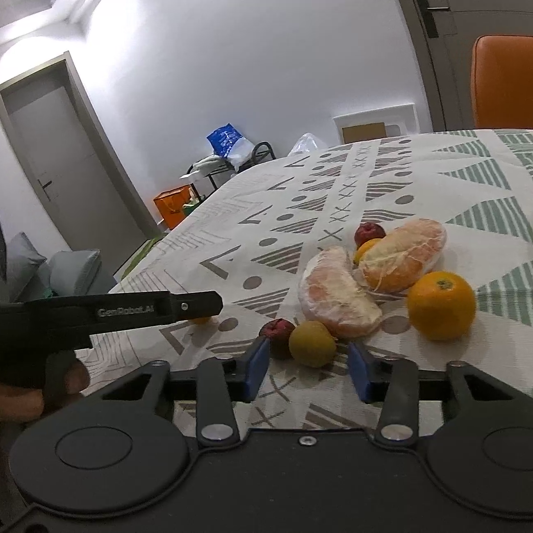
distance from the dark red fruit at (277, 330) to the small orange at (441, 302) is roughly 10 cm
